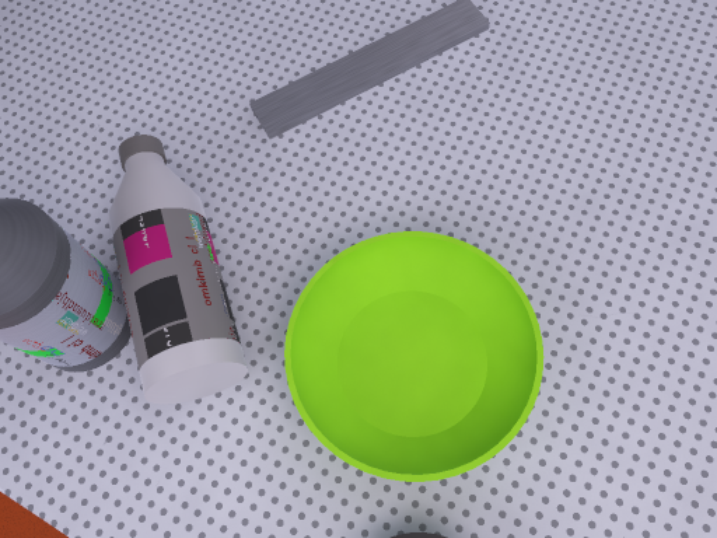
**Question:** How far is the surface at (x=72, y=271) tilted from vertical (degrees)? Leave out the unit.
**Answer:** 0

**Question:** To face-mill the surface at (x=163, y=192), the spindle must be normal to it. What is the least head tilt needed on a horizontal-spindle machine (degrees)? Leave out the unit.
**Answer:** 63

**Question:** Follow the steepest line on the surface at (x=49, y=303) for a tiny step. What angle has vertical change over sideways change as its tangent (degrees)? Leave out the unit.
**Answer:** 89

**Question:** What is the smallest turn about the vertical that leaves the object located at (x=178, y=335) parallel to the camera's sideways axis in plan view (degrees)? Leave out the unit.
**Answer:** 71

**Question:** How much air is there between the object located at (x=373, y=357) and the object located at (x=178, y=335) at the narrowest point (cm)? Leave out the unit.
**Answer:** 2.5

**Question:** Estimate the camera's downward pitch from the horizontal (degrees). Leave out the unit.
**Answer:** 67

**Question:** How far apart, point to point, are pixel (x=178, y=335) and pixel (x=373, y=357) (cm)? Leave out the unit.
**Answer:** 11.9

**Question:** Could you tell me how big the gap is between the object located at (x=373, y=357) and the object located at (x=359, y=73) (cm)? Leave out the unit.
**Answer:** 12.9

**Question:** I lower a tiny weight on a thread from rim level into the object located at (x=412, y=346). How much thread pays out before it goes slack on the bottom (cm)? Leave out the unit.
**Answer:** 3.1

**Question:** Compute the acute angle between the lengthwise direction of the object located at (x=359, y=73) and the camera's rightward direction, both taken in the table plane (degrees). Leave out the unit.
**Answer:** 29

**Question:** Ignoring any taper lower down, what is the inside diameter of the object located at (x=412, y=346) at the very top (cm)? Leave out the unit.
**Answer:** 14.1

